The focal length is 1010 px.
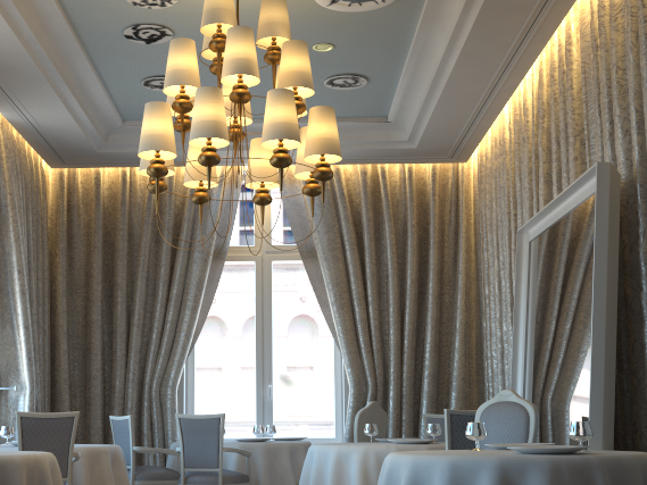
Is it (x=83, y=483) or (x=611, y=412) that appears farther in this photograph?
(x=83, y=483)

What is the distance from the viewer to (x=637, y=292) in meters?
6.65

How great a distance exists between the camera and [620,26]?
23.0ft

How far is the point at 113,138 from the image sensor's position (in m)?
11.2

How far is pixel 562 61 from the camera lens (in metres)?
8.35

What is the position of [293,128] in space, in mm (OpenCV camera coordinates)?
(-189, -721, 6418)

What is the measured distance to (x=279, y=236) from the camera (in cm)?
1886

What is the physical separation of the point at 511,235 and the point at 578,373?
11.9 ft

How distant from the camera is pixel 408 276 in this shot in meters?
11.8

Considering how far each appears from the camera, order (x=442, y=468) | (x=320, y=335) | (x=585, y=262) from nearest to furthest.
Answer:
(x=442, y=468), (x=585, y=262), (x=320, y=335)

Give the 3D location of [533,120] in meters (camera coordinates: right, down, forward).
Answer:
(1.88, -1.09, 9.22)

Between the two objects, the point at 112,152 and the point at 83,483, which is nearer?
the point at 83,483

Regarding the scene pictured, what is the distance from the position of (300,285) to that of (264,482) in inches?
359

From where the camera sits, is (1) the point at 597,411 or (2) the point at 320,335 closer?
(1) the point at 597,411

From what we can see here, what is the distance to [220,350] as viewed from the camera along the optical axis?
60.4 ft

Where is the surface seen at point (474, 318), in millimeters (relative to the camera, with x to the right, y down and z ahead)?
(1770, 897, 11970)

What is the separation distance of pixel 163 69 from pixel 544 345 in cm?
434

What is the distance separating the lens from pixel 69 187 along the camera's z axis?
473 inches

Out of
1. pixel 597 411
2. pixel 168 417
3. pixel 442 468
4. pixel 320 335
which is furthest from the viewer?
pixel 320 335

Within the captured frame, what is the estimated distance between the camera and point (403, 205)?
39.9 ft

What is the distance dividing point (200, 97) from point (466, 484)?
2898mm

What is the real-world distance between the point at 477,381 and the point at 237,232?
315 inches

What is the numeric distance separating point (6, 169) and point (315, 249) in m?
3.78
